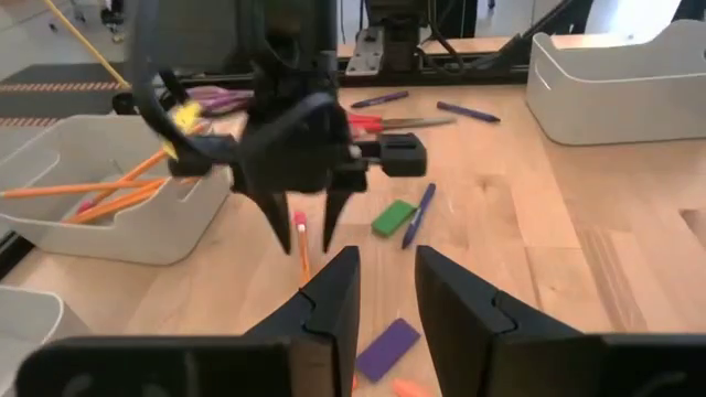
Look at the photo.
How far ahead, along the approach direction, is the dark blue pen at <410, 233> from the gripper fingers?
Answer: Estimated 0.205 m.
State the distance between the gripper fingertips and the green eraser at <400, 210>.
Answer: 0.245 m from the fingertips.
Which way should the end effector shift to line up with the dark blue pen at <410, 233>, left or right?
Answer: Confirmed: right.
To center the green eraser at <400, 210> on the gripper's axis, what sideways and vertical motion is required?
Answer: The sideways and vertical offset from the gripper's axis to the green eraser at <400, 210> is 0.034 m right and 0.072 m down.
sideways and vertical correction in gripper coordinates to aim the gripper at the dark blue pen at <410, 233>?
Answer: Move the gripper 0.040 m right and 0.085 m down.
